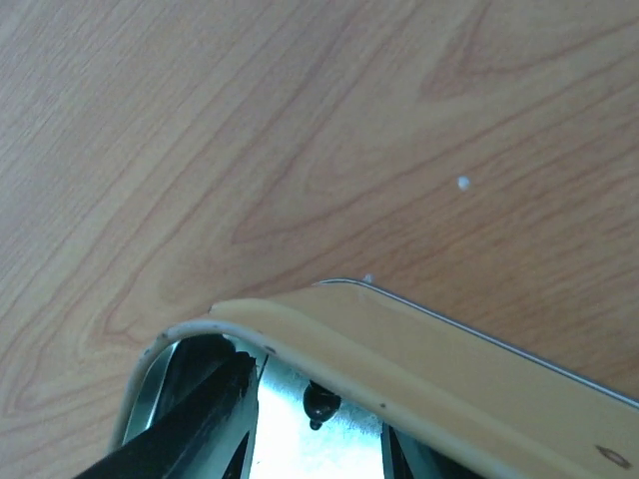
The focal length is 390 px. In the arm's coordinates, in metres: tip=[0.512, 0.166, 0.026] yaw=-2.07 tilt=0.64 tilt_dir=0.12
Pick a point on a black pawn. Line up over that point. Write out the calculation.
Black pawn: at (322, 403)
Going straight down, the gripper lands at: (344, 356)
Offset right in the picture ≈ -0.005 m
Offset up in the picture ≈ -0.013 m
Picture right, in the arm's axes = (cos(yaw), sin(yaw)) = (cos(-2.07), sin(-2.07)) = (-0.479, -0.878)
Picture up, in the arm's axes = (-sin(yaw), cos(yaw)) = (0.878, -0.479)
Move = offset right × picture right + offset up × picture up = -0.005 × (-0.479, -0.878) + (-0.013) × (0.878, -0.479) = (-0.009, 0.011) m
Goal = tip + move = (0.512, 0.166) + (-0.009, 0.011) = (0.503, 0.177) m
Distance to move = √((-0.009)² + 0.011²) = 0.014 m
Lined up before the move (within 0.02 m)? 0.014 < 0.02, so yes
